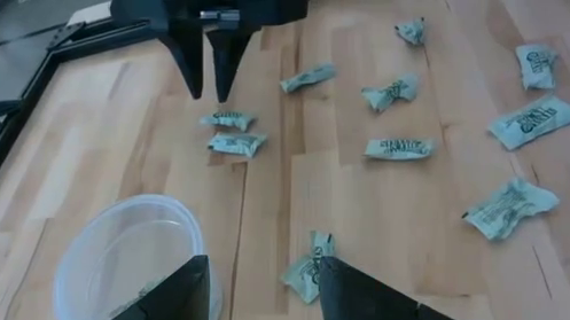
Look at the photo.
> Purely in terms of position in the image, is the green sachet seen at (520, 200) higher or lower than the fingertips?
Higher.
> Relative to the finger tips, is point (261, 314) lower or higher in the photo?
Lower.
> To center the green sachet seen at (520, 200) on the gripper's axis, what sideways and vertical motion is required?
Right 19.5 centimeters, down 2.9 centimeters.
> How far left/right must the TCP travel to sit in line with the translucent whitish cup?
Left 8.0 centimeters.
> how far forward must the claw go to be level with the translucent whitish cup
16.0 centimeters.
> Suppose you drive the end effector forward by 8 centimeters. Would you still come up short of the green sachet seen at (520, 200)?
Yes.
